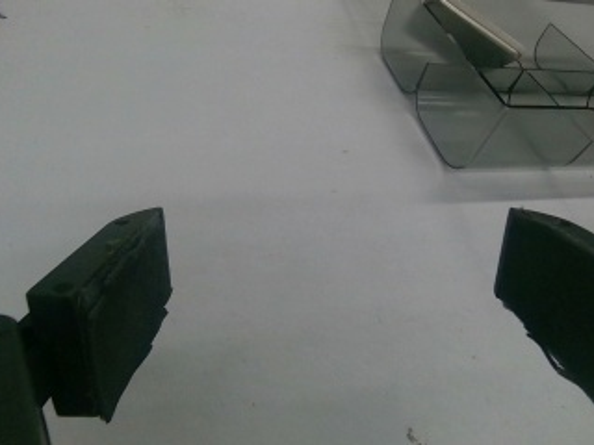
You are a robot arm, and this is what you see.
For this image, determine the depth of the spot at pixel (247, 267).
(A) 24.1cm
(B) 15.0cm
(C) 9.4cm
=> B
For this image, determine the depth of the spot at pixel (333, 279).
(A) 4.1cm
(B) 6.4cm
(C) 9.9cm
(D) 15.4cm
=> D
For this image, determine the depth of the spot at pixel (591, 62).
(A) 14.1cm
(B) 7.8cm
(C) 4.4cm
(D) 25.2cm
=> D
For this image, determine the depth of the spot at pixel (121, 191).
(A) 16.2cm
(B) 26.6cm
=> A
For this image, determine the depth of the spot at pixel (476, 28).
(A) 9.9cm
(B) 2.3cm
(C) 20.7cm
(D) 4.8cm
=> C
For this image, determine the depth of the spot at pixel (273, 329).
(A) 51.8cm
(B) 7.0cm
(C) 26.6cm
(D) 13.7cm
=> D
